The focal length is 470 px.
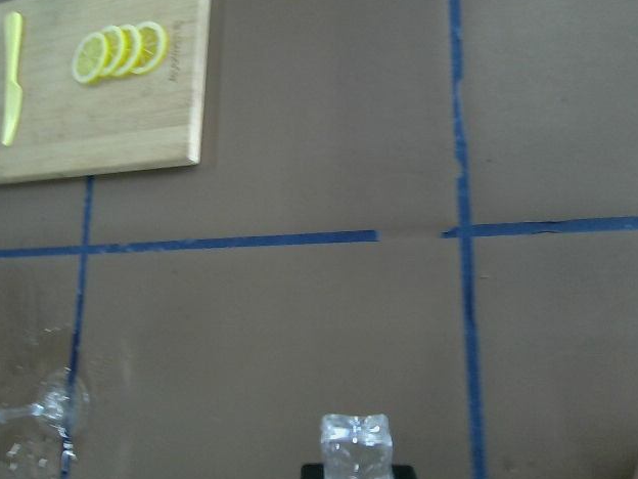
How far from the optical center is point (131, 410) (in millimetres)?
457

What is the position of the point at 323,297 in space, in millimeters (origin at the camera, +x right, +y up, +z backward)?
(4, -50, -411)

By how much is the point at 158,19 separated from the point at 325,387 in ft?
1.368

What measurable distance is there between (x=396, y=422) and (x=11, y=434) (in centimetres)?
41.4

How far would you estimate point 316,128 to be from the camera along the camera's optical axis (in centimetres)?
44.2

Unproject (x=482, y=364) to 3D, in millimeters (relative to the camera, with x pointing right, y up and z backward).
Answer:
(124, -95, -360)

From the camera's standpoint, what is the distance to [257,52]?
0.480 m

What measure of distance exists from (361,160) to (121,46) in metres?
0.297

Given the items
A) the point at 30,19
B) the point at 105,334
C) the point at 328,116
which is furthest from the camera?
the point at 30,19

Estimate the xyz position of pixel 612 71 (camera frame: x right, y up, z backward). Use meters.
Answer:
(0.228, 0.130, -0.365)

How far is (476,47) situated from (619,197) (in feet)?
0.551

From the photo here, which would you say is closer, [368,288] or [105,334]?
[368,288]

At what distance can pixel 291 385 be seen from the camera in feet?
1.336

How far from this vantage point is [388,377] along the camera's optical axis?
38.1 centimetres

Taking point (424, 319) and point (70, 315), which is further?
point (70, 315)

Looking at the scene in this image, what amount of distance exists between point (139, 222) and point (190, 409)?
19.6 cm

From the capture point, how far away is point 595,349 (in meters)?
0.337

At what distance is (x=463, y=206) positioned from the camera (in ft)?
1.264

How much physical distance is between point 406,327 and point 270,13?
340mm

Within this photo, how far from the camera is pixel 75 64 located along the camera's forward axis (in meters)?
0.537

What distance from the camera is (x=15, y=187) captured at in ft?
1.853

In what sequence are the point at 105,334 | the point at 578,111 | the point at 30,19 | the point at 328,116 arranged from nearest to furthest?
the point at 578,111, the point at 328,116, the point at 105,334, the point at 30,19

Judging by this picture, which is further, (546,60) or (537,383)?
(546,60)
